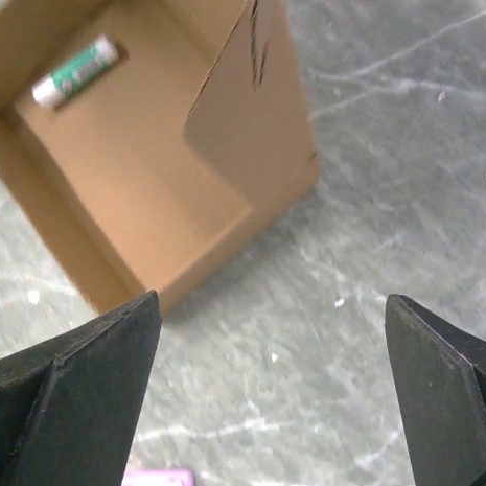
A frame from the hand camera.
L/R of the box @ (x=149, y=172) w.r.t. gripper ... Left
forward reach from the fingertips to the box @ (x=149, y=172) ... 0.22 m
